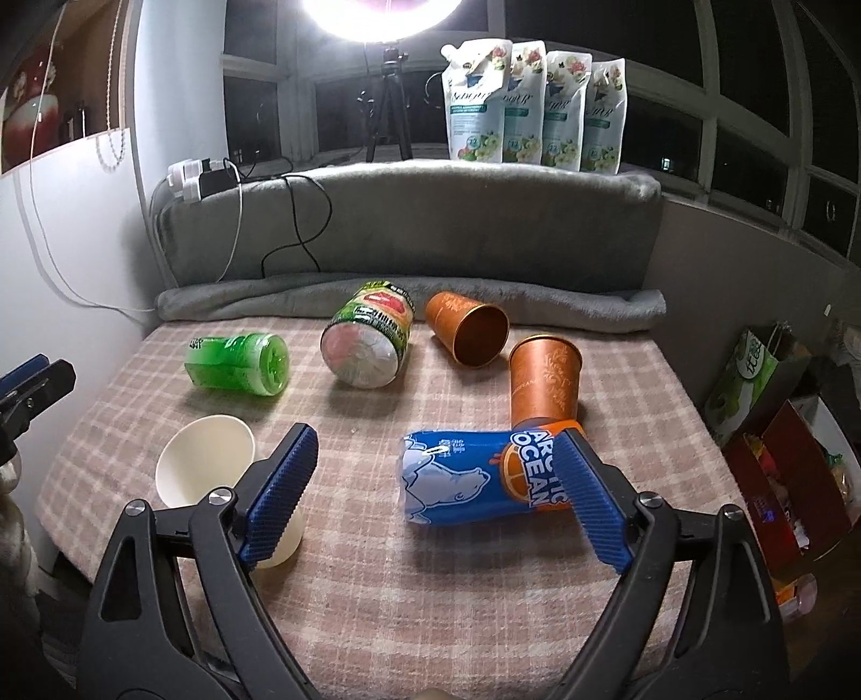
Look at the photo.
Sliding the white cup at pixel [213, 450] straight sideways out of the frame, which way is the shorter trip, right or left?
left

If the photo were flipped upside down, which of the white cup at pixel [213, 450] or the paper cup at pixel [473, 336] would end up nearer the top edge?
the white cup

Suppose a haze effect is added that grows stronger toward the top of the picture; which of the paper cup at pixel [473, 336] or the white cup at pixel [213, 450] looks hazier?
the paper cup

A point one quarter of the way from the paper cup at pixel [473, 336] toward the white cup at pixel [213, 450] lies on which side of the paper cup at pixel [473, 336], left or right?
left

